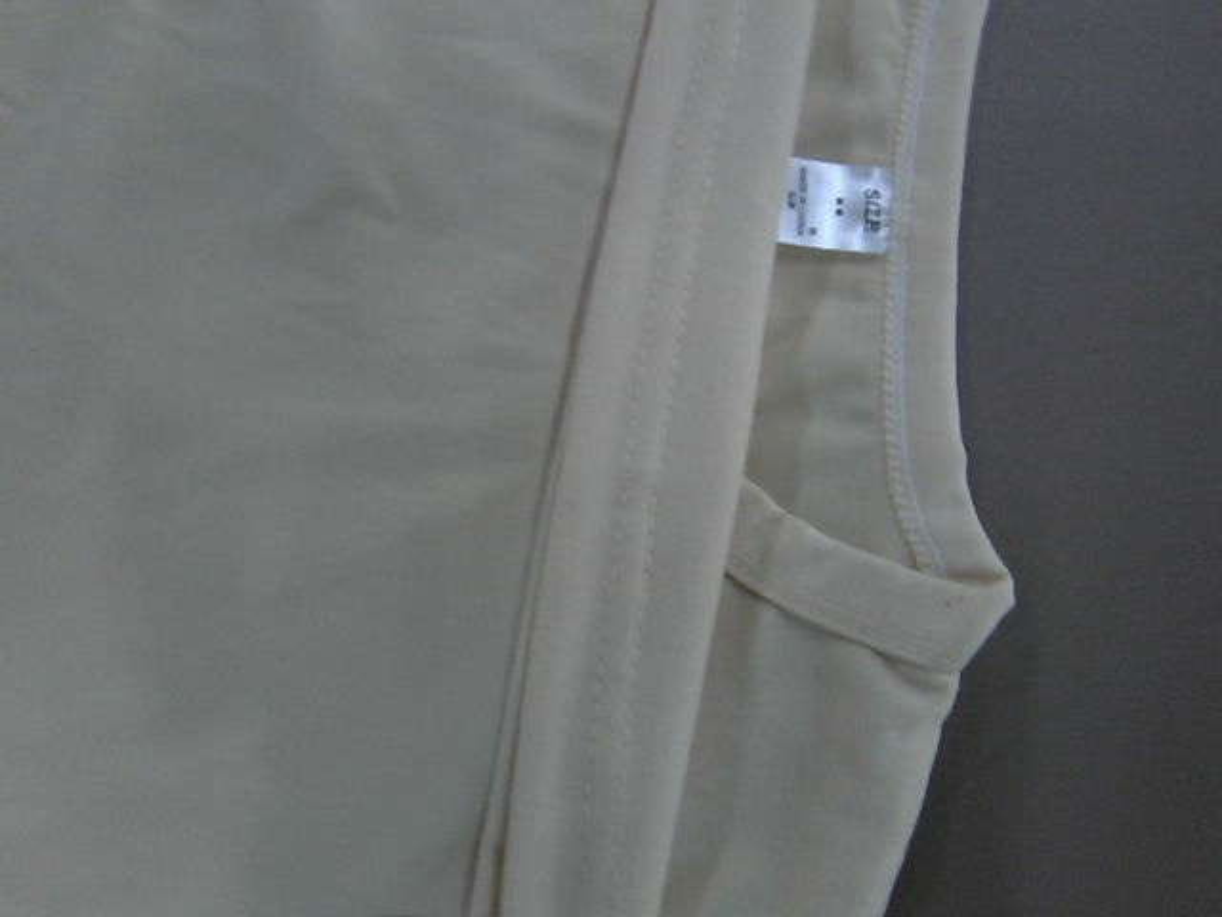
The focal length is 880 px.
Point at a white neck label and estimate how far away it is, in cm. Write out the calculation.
Pixel: (837, 205)
Opposite edges: (785, 200), (891, 212)
Span in pixels = √((891 - 785)² + (212 - 200)²) = 107 px
Real span ≈ 2.3 cm
Distance from the camera = focal length · real span / span in pixels = 880 · 2.3 / 107 = 18.9 cm
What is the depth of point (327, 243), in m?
0.180
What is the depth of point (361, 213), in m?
0.181
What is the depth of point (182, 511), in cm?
17.1
